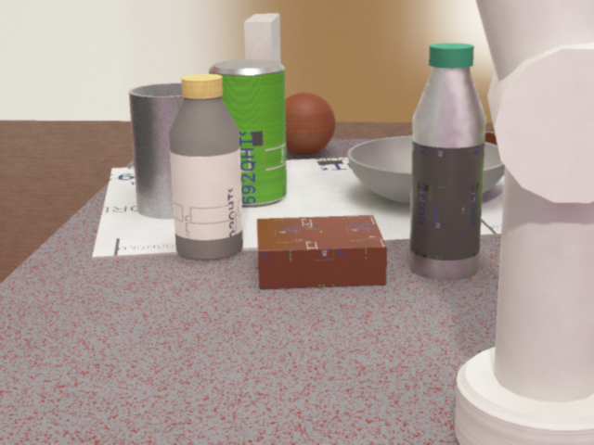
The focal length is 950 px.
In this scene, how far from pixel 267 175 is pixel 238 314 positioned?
232mm

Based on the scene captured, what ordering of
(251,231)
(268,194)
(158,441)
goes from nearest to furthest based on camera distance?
(158,441), (251,231), (268,194)

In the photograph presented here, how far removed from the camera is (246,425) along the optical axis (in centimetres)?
48.1

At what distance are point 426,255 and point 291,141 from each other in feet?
1.177

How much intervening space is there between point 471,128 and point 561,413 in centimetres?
26.2

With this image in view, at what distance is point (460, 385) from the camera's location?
452 millimetres

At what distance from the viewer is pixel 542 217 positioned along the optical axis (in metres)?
0.406

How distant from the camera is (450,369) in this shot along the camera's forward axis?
53.8 centimetres

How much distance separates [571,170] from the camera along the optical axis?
38.5 cm

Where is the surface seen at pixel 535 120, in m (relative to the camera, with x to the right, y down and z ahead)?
(0.096, -0.041, 0.381)

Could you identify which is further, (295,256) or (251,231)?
(251,231)

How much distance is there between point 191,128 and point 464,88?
0.196 meters

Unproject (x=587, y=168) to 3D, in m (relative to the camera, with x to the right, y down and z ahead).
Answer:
(0.118, -0.022, 0.384)

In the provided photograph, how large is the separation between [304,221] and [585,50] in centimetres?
35.9

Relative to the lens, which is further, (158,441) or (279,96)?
(279,96)

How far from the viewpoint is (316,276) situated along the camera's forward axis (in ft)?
2.148

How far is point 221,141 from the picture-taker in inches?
27.04

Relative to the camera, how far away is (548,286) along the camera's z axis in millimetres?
413

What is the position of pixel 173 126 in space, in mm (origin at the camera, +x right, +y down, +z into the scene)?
(-91, -71, 698)

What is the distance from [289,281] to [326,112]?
376mm

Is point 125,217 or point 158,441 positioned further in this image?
point 125,217

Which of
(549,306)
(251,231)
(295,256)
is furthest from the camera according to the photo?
(251,231)

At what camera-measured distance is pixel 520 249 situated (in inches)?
16.42
